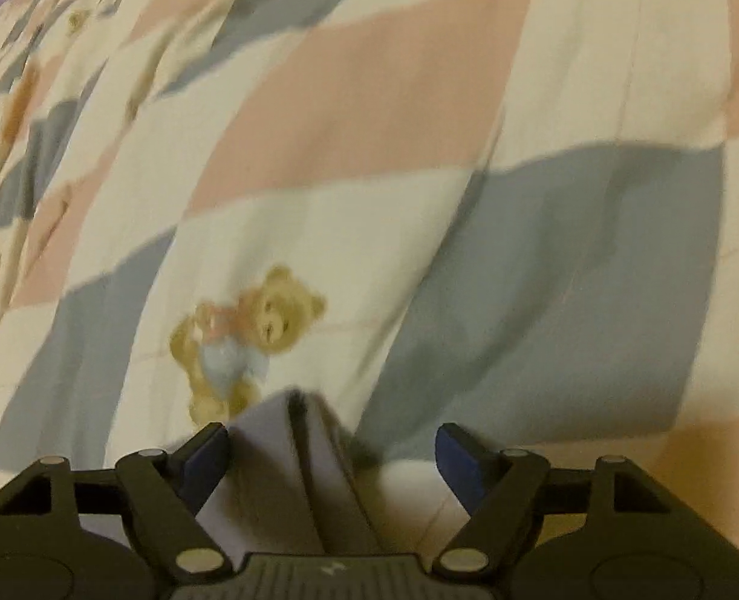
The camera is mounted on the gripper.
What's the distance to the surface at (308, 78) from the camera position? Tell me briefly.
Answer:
The surface at (308, 78) is at a depth of 21.6 cm.
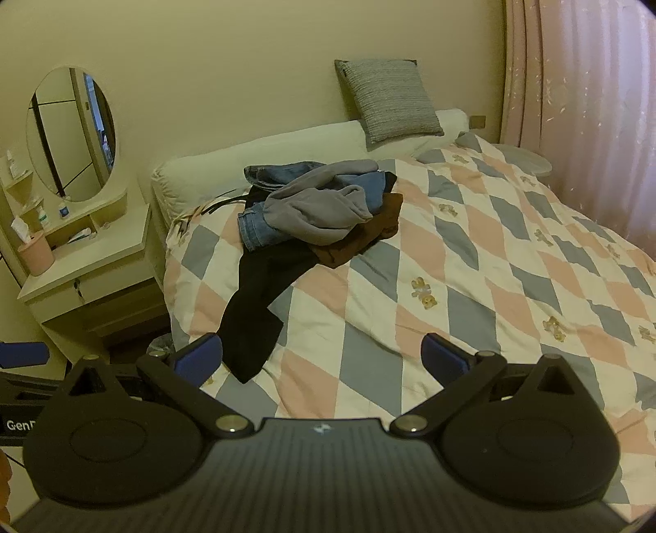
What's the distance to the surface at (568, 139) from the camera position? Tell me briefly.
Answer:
The surface at (568, 139) is at a depth of 126.5 cm.
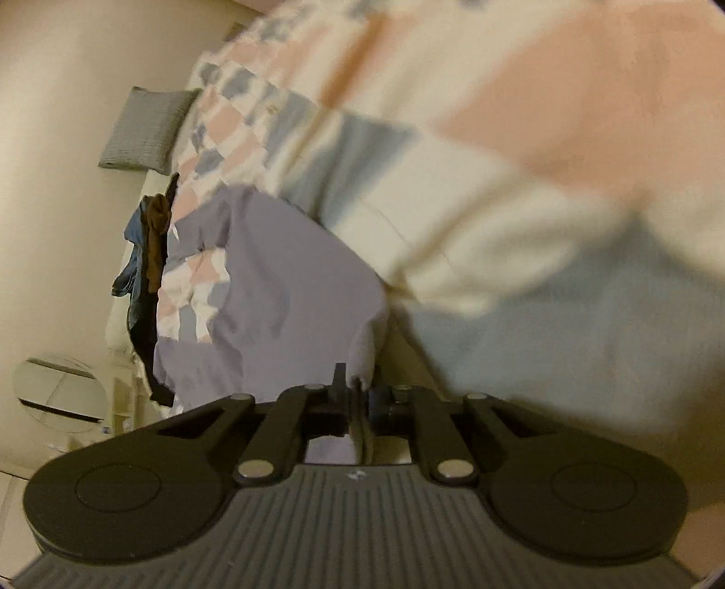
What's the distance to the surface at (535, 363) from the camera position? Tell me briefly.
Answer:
The surface at (535, 363) is at a depth of 11.1 cm.
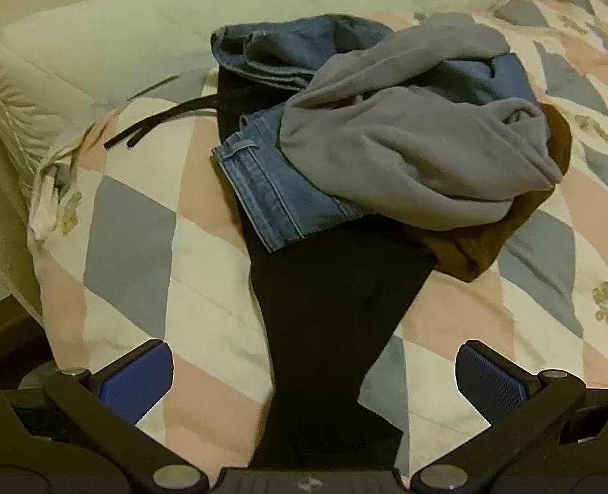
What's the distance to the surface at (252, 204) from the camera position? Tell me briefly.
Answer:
The surface at (252, 204) is at a depth of 45.1 cm.
